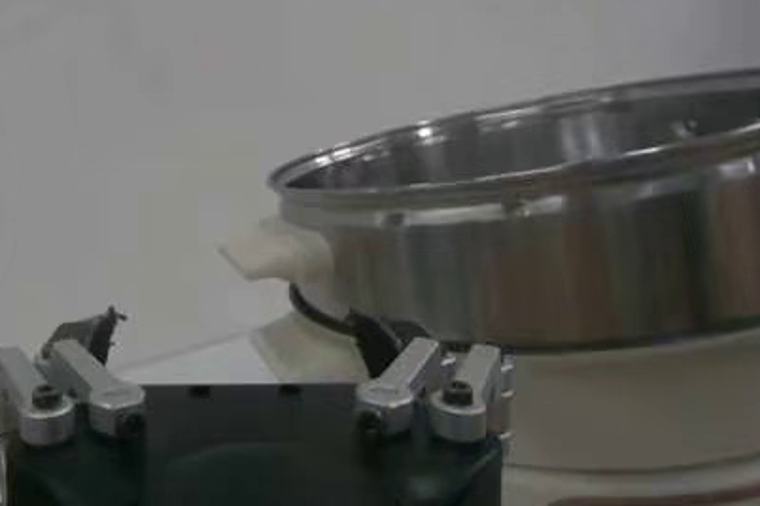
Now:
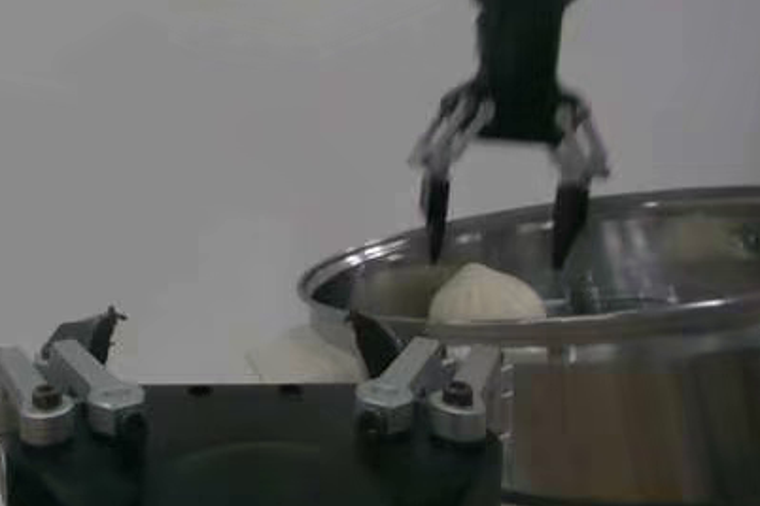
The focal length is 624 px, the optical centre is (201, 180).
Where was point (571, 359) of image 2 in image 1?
[526, 213]
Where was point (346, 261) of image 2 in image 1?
[317, 161]
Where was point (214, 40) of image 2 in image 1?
out of view
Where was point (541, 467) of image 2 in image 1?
[497, 317]
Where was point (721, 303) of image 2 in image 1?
[666, 150]
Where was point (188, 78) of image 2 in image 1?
out of view
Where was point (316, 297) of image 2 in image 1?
[289, 185]
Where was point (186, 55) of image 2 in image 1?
out of view
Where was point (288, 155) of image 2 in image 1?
[252, 73]
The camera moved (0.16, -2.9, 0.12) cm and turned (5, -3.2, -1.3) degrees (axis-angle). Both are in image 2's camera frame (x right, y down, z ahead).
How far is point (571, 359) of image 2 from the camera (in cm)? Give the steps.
Same point in image 1: (526, 213)
Lens distortion: small
Corrected for the turn = (526, 213) rotated by (-5, 3.2, 1.3) degrees = (573, 278)
Shift in y = 278 − 359 = -81 px
Pixels from centre = 278 − 180 = 98 px
Depth = (focal length × move down − pixels from centre × move ahead) ÷ shift = (624 × (-2.9) − 98 × 0.12) ÷ (-81) = (-1809.6 − 11.76) ÷ (-81) = -1821.36 ÷ (-81) = 22.5 cm
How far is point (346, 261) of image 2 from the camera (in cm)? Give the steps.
Same point in image 1: (317, 161)
Lens distortion: small
Corrected for the turn = (317, 161) rotated by (-5, 3.2, 1.3) degrees = (353, 219)
Shift in y = 219 − 261 = -42 px
Pixels from centre = 219 − 180 = 39 px
Depth = (focal length × move down − pixels from centre × move ahead) ÷ shift = (624 × (-2.9) − 39 × 0.12) ÷ (-42) = (-1809.6 − 4.68) ÷ (-42) = -1814.28 ÷ (-42) = 43.2 cm
